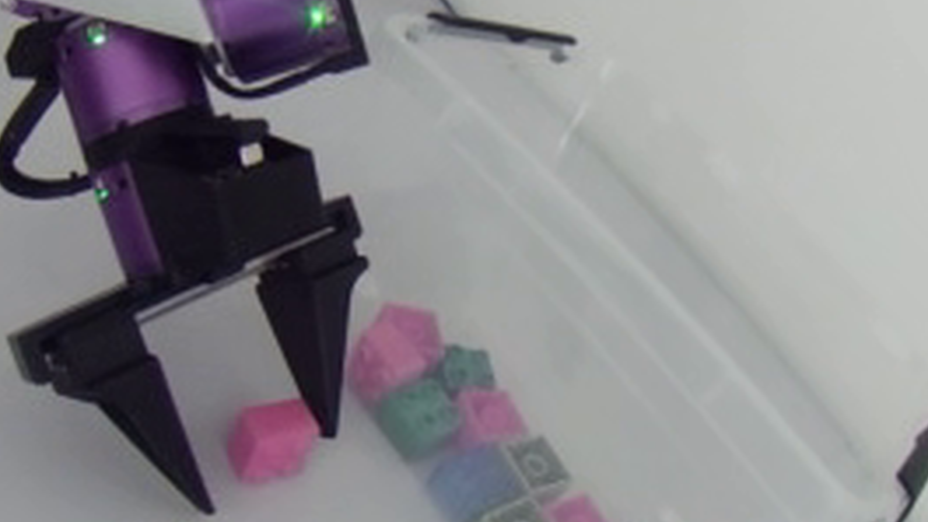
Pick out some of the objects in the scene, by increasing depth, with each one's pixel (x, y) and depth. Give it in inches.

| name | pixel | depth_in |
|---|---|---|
| pink block | [267, 443] | 13.1 |
| green block | [418, 415] | 15.5 |
| pink block | [386, 355] | 15.6 |
| green block | [534, 460] | 15.9 |

